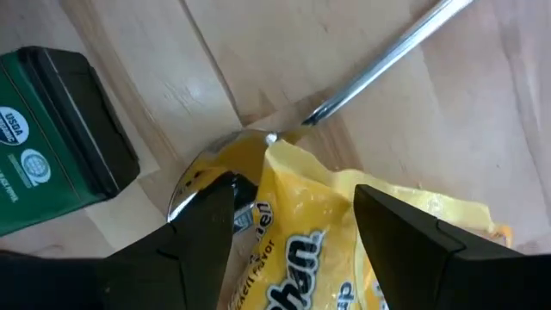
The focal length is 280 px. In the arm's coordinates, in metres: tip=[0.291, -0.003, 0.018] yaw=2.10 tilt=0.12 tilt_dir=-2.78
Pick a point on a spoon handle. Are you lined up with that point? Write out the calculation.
Spoon handle: pixel (388, 59)
Going straight down, the gripper lands at: (301, 199)
Gap right in the picture ≈ 0.041 m
Gap up in the picture ≈ 0.055 m
Picture right, in the arm's axes = (cos(yaw), sin(yaw)) = (cos(2.10), sin(2.10)) = (-0.505, 0.863)
Picture up, in the arm's axes = (-sin(yaw), cos(yaw)) = (-0.863, -0.505)
Move = gap right · picture right + gap up · picture up = 0.041 · (-0.505, 0.863) + 0.055 · (-0.863, -0.505) = (-0.068, 0.008) m
Goal = tip + move = (0.291, -0.003) + (-0.068, 0.008) = (0.223, 0.005) m
Length of the move = √((-0.068)² + 0.008²) = 0.068 m
Lined up (within 0.02 m)? 0.068 ≥ 0.02, so no
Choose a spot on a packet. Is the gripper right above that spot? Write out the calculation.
Packet: pixel (345, 250)
Going straight down, the gripper lands at: (301, 199)
Gap right in the picture ≈ 0.016 m
Gap up in the picture ≈ -0.018 m
Picture right, in the arm's axes = (cos(yaw), sin(yaw)) = (cos(2.10), sin(2.10)) = (-0.505, 0.863)
Picture up, in the arm's axes = (-sin(yaw), cos(yaw)) = (-0.863, -0.505)
Move = gap right · picture right + gap up · picture up = 0.016 · (-0.505, 0.863) + (-0.018) · (-0.863, -0.505) = (0.007, 0.023) m
Goal = tip + move = (0.291, -0.003) + (0.007, 0.023) = (0.298, 0.020) m
Length of the move = √(0.007² + 0.023²) = 0.024 m
Lined up (within 0.02 m)? 0.024 ≥ 0.02, so no
